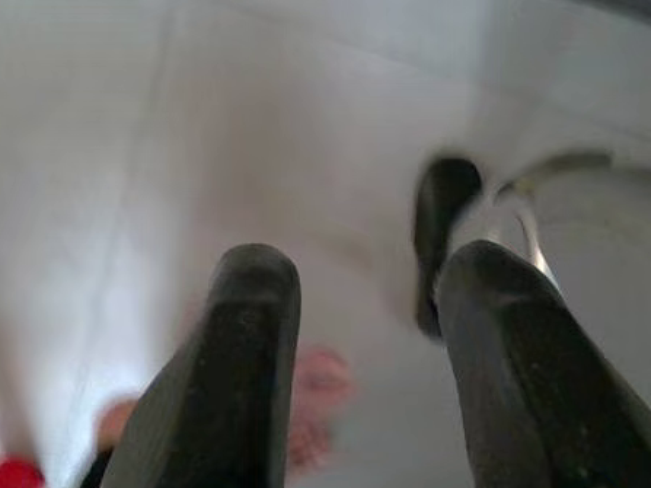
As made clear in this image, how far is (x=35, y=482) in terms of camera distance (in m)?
0.66

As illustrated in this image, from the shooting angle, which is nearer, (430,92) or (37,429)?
(430,92)

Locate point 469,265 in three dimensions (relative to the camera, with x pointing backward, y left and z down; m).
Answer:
(-0.093, -0.023, 0.003)

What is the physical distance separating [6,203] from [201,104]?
231mm

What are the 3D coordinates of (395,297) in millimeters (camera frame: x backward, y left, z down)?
(-626, -74, 57)

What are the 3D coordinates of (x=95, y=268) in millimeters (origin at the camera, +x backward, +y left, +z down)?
(-628, 245, 26)

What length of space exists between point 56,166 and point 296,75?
0.26m

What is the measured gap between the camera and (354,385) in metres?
0.65

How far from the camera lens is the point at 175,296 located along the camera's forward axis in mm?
634

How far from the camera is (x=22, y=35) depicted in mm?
579

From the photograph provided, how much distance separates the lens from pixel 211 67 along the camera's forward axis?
1.910 ft

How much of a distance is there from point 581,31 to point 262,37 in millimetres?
314

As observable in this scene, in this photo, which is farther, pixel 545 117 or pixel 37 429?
pixel 37 429

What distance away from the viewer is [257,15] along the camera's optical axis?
0.57 metres

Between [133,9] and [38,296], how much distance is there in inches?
12.43

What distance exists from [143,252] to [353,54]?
298 millimetres

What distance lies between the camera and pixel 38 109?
0.59 m

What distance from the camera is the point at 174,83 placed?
1.921 ft

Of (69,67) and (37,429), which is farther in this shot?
(37,429)

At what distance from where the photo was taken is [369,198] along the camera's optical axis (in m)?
0.61

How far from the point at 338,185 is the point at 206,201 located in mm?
138
